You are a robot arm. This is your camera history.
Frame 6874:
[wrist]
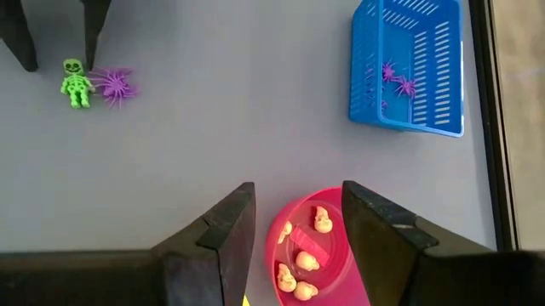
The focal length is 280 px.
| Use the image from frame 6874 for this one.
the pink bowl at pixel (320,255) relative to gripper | 3.3 centimetres to the right, 13.0 centimetres down, 11.8 centimetres forward |
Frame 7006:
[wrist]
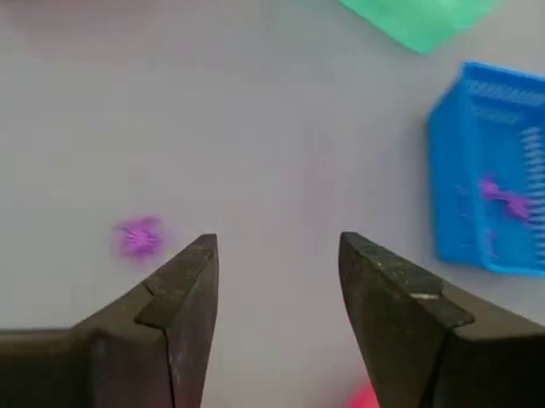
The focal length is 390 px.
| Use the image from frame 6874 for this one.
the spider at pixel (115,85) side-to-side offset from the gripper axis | 13.1 centimetres to the left |
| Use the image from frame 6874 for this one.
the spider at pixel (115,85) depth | 21.1 centimetres |
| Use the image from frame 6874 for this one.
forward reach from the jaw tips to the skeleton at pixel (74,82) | 10.7 centimetres |
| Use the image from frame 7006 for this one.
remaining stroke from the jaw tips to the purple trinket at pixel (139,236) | 12.8 centimetres |
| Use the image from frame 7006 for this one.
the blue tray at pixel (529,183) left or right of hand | right |
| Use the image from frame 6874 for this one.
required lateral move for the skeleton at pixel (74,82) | left |
